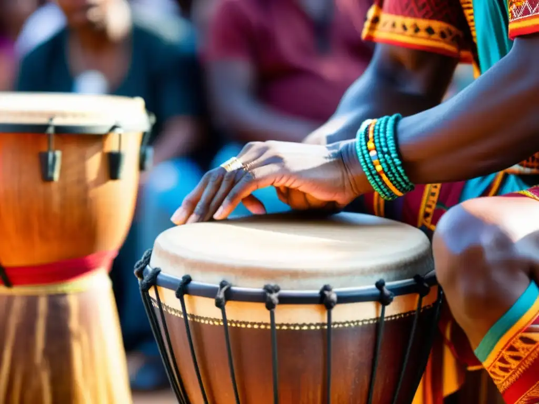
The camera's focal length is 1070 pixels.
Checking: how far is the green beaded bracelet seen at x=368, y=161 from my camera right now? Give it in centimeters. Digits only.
109.0
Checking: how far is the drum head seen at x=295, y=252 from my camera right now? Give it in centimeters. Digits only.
100.9
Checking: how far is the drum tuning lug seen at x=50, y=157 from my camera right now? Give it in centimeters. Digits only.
128.0
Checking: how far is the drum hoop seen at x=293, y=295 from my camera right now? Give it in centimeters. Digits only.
98.2
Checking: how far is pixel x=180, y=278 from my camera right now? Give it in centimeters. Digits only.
102.7
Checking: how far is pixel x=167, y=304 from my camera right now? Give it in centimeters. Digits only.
106.0
